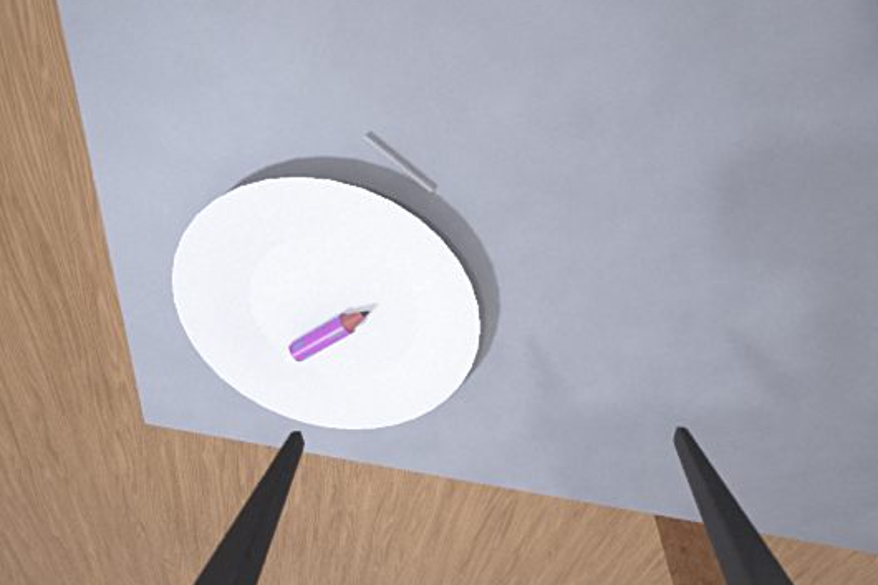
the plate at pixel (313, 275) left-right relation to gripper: left
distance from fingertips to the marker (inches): 12.6
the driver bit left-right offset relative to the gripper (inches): left: 2.3
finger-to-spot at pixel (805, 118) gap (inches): 13.1
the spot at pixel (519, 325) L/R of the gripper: right
